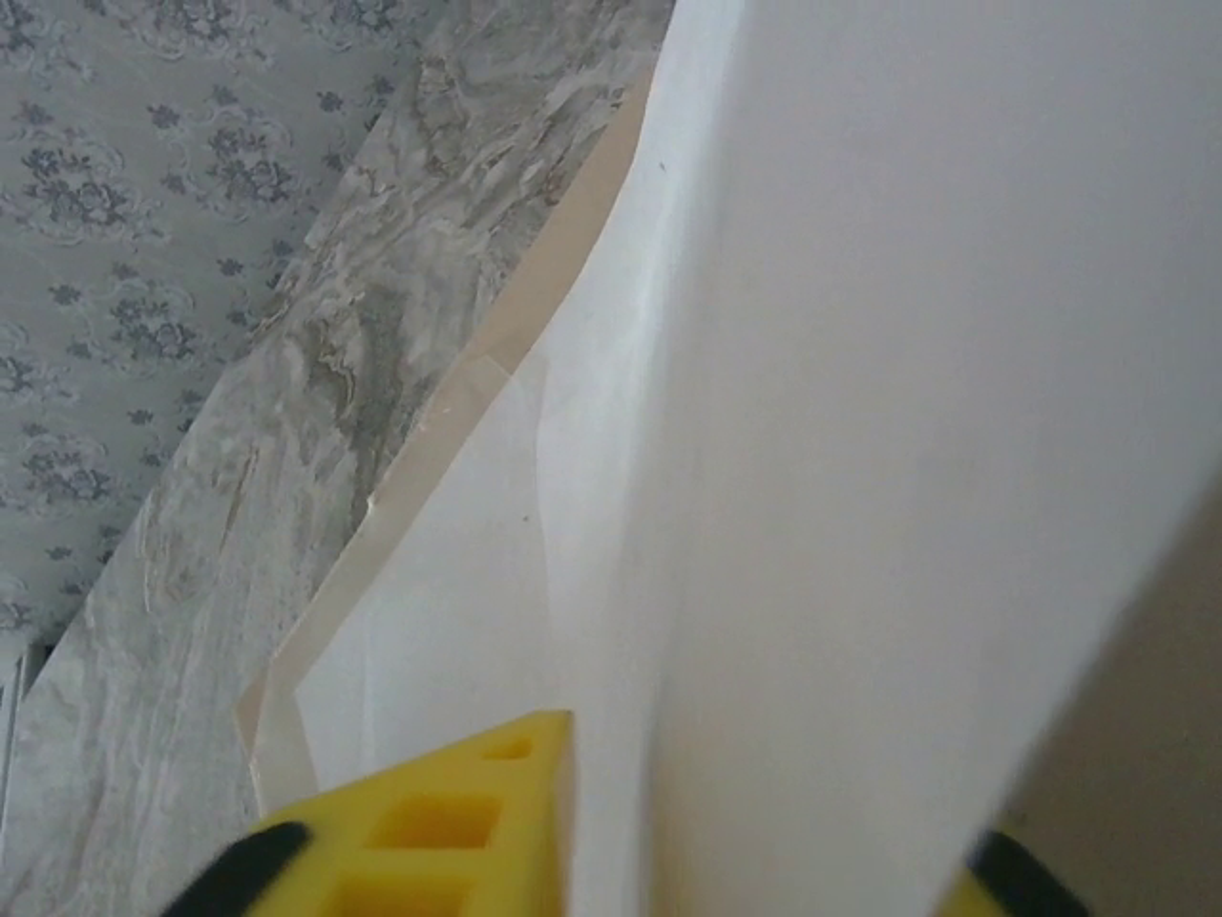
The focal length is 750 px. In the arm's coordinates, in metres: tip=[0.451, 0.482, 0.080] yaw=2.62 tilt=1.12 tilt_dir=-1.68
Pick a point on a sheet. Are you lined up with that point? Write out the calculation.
Sheet: pixel (917, 478)
Spot straight below the gripper: (808, 778)
Offset right in the picture ≈ 0.030 m
Offset up in the picture ≈ 0.046 m
Picture right, in the arm's axes = (cos(yaw), sin(yaw)) = (cos(2.62), sin(2.62)) = (-0.867, 0.498)
Picture up, in the arm's axes = (-sin(yaw), cos(yaw)) = (-0.498, -0.867)
Move = offset right × picture right + offset up × picture up = 0.030 × (-0.867, 0.498) + 0.046 × (-0.498, -0.867) = (-0.049, -0.025) m
New position = tip + move = (0.451, 0.482) + (-0.049, -0.025) = (0.402, 0.457) m
Length of the move = √((-0.049)² + (-0.025)²) = 0.055 m
Lined up (within 0.02 m)? 0.055 ≥ 0.02, so no
